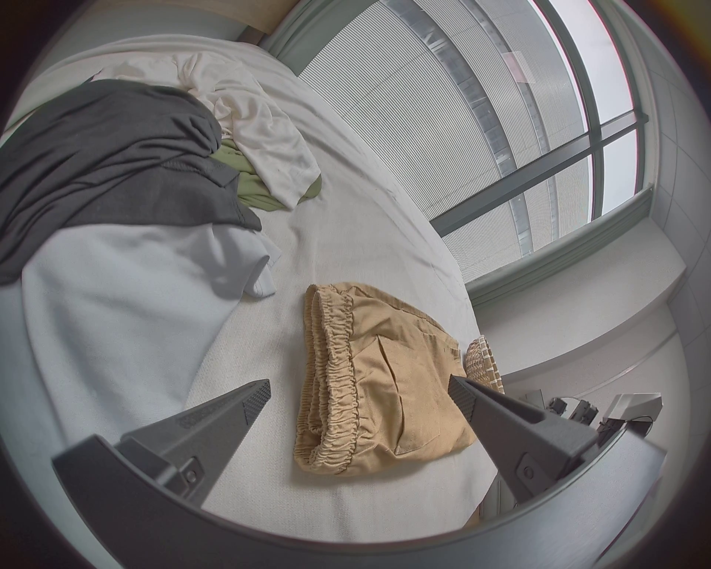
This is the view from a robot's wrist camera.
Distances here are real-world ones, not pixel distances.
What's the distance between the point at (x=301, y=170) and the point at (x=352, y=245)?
138 mm.

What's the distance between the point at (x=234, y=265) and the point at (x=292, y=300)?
70 mm.

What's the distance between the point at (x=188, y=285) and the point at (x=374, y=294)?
205 mm.

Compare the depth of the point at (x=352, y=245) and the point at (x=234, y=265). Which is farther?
The point at (x=352, y=245).

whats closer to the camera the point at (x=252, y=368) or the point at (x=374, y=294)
The point at (x=252, y=368).

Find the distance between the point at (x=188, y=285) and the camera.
101 mm.

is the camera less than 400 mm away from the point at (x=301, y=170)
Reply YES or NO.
YES.

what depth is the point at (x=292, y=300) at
181 mm.

